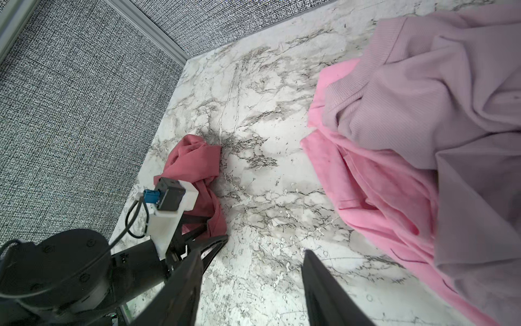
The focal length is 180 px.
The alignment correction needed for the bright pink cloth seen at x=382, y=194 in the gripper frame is 12.5 cm right and 2.0 cm down.
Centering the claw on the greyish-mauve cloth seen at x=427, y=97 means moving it 13.8 cm right and 6.2 cm up.
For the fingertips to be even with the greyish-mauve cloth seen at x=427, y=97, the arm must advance 8.3 cm.
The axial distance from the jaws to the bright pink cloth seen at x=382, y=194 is 7.7 cm.
